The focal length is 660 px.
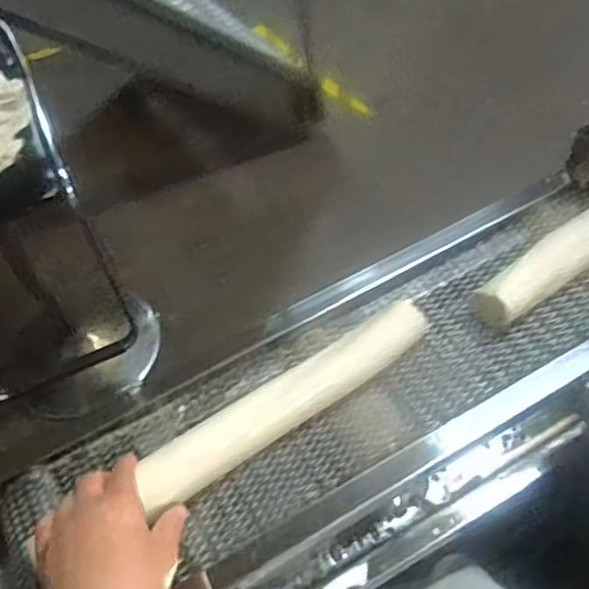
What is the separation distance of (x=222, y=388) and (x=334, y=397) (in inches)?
4.35

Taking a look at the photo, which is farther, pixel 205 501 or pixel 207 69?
pixel 207 69

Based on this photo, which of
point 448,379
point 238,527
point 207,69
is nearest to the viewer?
point 238,527

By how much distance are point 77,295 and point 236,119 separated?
65.2cm

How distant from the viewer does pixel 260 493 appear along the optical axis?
561 millimetres

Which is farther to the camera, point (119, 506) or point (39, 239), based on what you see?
point (39, 239)

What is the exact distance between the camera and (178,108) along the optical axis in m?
1.755

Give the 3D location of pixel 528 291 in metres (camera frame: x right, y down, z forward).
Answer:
(0.213, -0.002, 0.599)

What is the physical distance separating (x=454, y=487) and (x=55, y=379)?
1.048 metres

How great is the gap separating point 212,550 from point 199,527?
0.025 metres

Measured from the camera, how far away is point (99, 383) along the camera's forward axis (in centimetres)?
153.4

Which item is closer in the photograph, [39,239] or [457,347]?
[457,347]

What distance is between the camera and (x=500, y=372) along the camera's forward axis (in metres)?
0.606

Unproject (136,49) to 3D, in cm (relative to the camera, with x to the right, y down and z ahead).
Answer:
(-38.7, -60.0, 162.6)

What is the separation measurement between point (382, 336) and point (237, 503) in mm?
197

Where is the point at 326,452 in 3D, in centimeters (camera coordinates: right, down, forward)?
(2.8, 13.9, 58.1)

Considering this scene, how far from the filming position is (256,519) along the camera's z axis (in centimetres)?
54.8

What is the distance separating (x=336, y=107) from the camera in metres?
1.832

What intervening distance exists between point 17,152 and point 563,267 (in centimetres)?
85.7

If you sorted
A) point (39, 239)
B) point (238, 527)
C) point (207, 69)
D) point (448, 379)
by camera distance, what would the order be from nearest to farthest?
point (238, 527) < point (448, 379) < point (39, 239) < point (207, 69)

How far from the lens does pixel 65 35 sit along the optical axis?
5.071 ft

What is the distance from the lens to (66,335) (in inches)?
58.54

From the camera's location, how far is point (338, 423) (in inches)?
23.60
